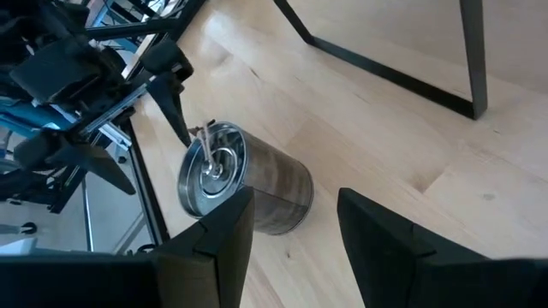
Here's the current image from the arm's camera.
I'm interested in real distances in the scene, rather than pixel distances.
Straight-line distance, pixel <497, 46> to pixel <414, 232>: 20.4 cm.
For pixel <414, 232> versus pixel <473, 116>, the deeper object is pixel <473, 116>.
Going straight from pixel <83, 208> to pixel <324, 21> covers 319.0 cm.
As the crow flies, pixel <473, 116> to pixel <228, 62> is 32.6 cm.
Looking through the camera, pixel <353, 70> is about 26.9 cm away.
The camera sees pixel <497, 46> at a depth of 19.8 cm.
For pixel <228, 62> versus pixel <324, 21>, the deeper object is pixel <228, 62>.
